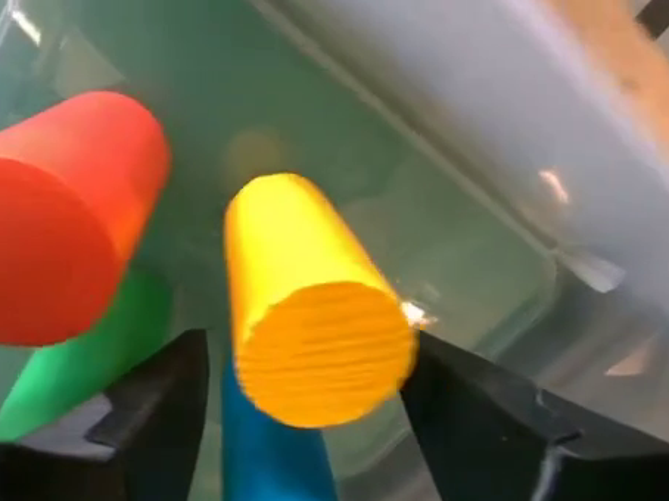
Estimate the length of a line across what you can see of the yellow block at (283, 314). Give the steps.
Actual size ≈ 2.6 cm
Edges: (234, 349), (367, 256)
Apparent size = √((367 − 234)² + (349 − 256)²) = 162 px
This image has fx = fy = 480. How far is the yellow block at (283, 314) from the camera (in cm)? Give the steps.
Distance = focal length × actual size ÷ apparent size = 480 × 2.6 ÷ 162 = 7.7 cm
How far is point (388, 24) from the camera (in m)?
0.11
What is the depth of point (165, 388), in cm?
7.6
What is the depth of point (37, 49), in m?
0.11
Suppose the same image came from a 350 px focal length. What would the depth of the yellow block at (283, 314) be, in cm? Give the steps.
Distance = focal length × actual size ÷ apparent size = 350 × 2.6 ÷ 162 = 5.6 cm
